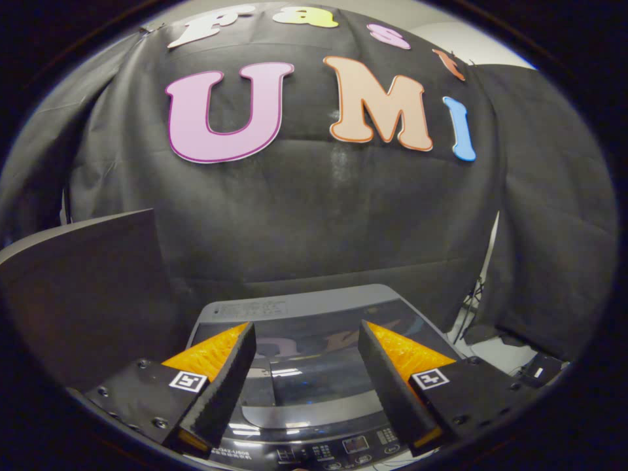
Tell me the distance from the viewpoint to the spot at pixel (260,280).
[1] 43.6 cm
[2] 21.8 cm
1
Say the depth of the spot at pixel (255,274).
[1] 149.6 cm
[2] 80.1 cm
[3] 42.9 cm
3
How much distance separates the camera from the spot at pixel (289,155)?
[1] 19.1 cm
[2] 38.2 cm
2
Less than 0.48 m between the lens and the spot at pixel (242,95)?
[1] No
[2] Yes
2
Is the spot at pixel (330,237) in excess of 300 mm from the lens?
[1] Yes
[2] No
1
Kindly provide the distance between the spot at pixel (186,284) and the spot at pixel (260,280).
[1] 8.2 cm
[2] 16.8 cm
2
